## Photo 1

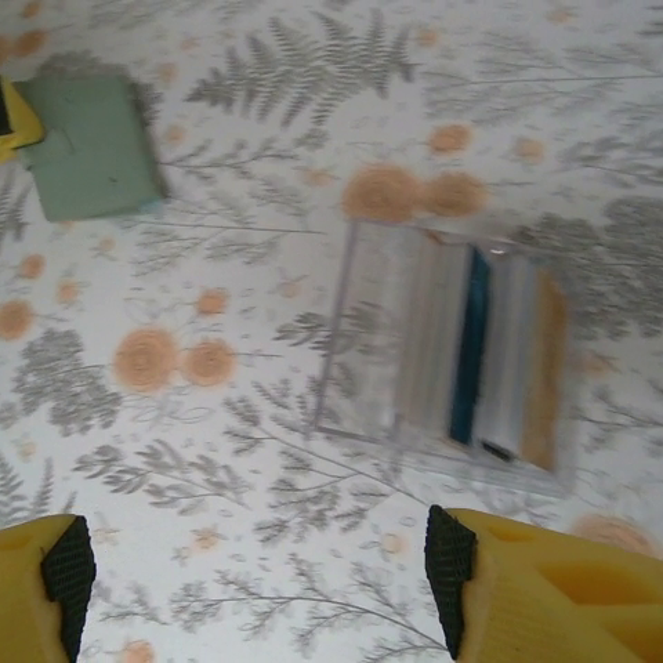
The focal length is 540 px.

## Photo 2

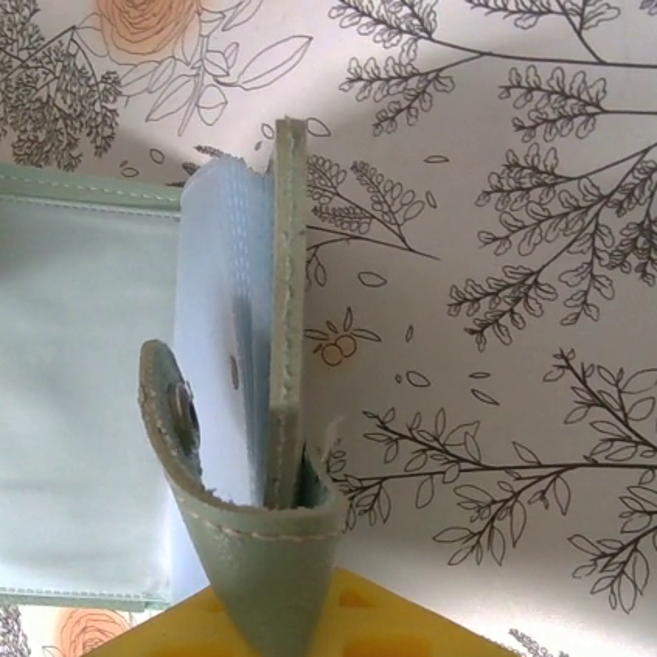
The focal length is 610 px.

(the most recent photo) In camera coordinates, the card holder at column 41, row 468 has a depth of 14.7 centimeters.
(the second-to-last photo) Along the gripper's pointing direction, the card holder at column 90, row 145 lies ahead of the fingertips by 29.8 centimeters.
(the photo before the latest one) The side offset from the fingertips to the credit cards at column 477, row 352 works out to 9.4 centimeters to the right.
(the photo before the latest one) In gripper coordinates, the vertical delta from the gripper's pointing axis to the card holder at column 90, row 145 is 3.3 centimeters up.
